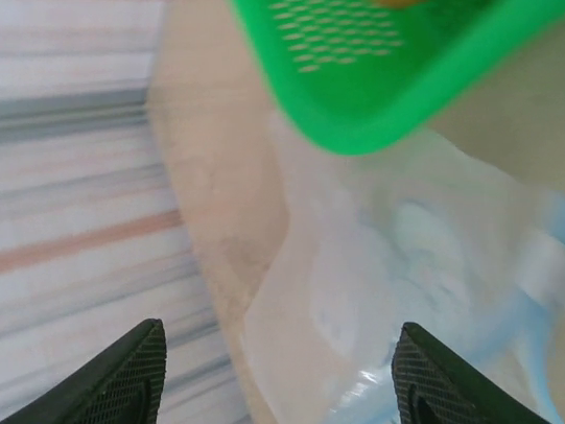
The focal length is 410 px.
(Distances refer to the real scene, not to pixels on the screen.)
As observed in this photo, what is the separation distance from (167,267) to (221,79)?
42.7 cm

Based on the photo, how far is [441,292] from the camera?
0.288 meters

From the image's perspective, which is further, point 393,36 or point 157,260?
point 157,260

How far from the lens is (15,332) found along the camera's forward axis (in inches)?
25.95

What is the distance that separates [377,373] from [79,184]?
2.125 feet

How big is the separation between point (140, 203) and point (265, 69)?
2.116 ft

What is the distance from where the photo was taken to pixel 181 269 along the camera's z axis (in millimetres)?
802

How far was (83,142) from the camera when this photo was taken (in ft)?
2.619

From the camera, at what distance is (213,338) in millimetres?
786

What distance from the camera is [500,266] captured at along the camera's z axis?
0.805 ft

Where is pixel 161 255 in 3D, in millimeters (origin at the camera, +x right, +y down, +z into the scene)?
(-235, 84, 796)

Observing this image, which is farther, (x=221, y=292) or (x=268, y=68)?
(x=221, y=292)

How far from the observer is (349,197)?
1.142ft

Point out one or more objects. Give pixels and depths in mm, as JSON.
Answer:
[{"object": "basket", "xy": [363, 61], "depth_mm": 217}]

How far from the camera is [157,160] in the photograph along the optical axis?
852 millimetres

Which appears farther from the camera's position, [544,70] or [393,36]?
[393,36]

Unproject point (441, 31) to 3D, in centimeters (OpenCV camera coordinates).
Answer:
(8.8, -10.0, 22.7)
